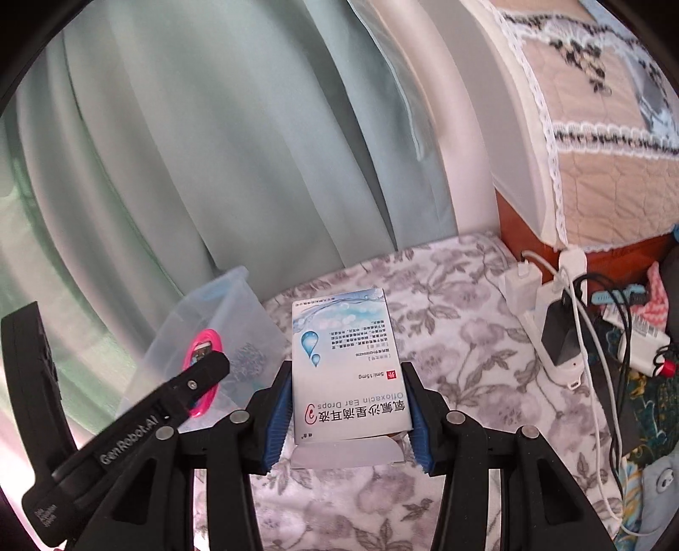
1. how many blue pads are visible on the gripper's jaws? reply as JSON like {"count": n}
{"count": 2}
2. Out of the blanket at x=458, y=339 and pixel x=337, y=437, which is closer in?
Pixel x=337, y=437.
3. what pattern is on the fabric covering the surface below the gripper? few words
greyish-purple flowers and leaves on white
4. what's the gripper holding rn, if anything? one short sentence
The gripper is holding a white and blue box of ear drops.
